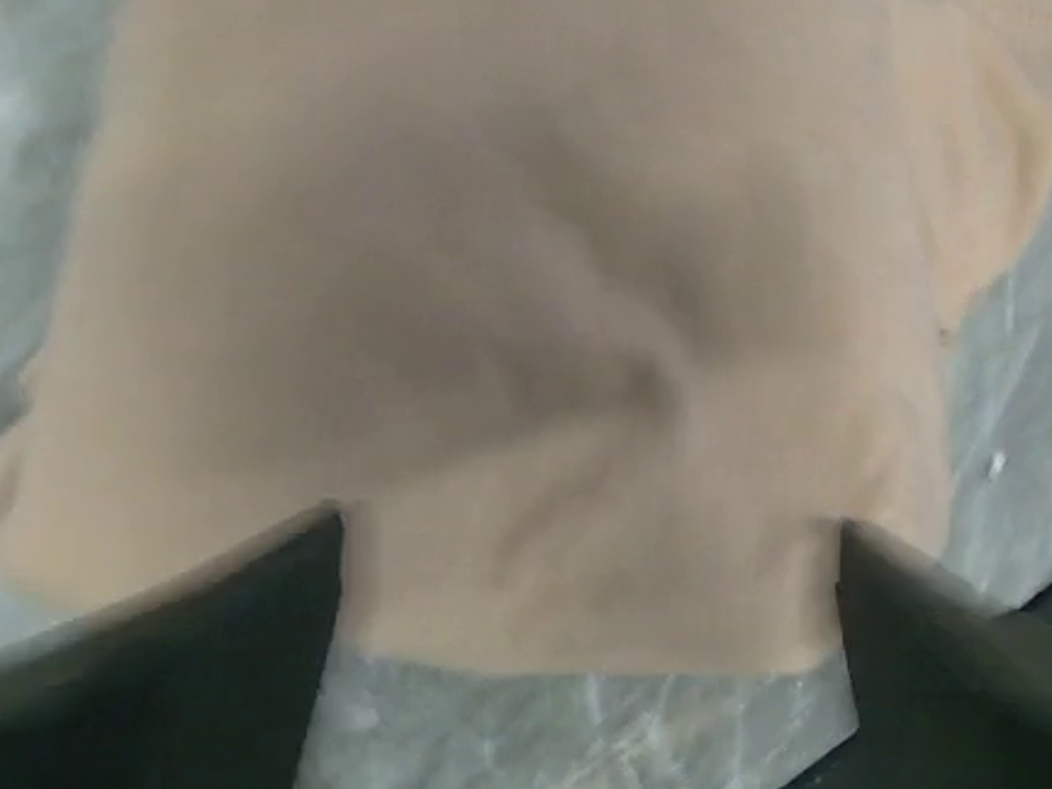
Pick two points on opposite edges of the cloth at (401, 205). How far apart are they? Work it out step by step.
Actual size: about 17.8 cm
Edges: (103, 112), (940, 374)
Size in the image = sqrt((940 - 103)^2 + (374 - 112)^2) = 877 px
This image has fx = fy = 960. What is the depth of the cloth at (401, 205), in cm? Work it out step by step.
Depth = focal length * actual size / size in the image = 960 * 17.8 / 877 = 19.5 cm
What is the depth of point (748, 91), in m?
0.186
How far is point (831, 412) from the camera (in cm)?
19.5
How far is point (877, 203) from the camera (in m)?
0.194
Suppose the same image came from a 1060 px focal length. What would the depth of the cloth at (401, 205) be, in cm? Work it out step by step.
Depth = focal length * actual size / size in the image = 1060 * 17.8 / 877 = 21.5 cm
